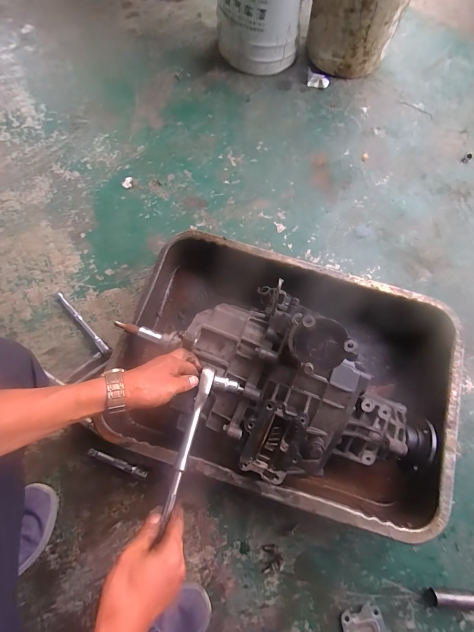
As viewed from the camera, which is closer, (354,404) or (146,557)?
(146,557)

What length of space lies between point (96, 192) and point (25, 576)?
2.687 feet

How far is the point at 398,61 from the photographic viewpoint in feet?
3.064

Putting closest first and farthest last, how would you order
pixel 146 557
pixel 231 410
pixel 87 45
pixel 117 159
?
1. pixel 146 557
2. pixel 231 410
3. pixel 117 159
4. pixel 87 45

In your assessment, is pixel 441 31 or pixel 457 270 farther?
pixel 441 31

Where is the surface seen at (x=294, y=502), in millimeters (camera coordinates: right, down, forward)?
(96, 308, 502)

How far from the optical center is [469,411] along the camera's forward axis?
2.113 ft

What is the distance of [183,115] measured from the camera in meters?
0.850

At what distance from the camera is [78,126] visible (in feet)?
2.764

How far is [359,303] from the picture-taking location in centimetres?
64.5

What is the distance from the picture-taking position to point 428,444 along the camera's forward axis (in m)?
0.503

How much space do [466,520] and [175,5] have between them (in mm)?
1607

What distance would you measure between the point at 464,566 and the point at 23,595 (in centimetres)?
79.9

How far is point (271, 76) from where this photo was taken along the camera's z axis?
911mm

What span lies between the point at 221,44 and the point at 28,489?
122.1 centimetres

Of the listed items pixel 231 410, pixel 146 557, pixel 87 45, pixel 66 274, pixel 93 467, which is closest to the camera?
pixel 146 557

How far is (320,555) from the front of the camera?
562mm

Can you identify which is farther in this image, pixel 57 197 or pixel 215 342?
pixel 57 197

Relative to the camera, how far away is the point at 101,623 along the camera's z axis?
0.922 ft

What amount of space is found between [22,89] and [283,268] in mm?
900

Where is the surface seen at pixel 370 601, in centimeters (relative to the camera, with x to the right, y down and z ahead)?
(23.9, 51.1, 54.3)

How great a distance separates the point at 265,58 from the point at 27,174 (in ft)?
2.425

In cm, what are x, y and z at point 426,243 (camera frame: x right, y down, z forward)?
(47.6, -18.2, 76.3)
